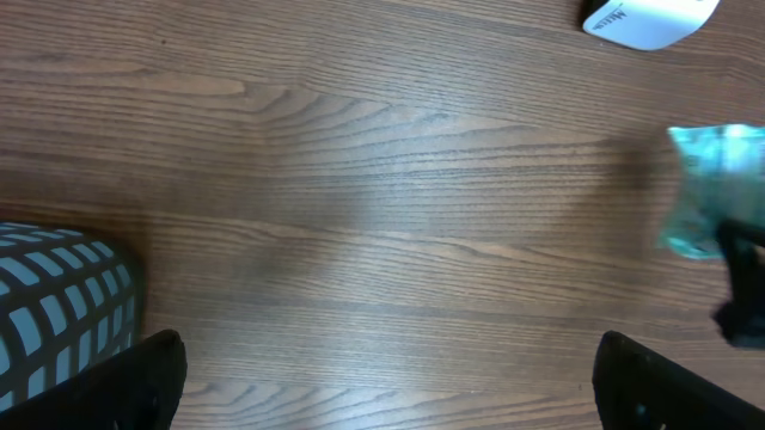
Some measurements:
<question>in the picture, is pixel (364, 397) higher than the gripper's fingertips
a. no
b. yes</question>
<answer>a.</answer>
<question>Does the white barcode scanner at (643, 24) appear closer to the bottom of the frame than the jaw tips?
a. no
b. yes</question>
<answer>a.</answer>
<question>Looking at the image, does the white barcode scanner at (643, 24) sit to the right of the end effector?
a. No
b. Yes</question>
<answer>b.</answer>
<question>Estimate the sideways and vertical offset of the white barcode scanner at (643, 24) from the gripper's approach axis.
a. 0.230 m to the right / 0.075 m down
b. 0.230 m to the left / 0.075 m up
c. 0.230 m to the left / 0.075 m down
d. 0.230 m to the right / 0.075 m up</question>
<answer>d.</answer>
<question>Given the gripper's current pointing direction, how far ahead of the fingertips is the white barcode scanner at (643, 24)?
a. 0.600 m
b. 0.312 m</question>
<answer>b.</answer>
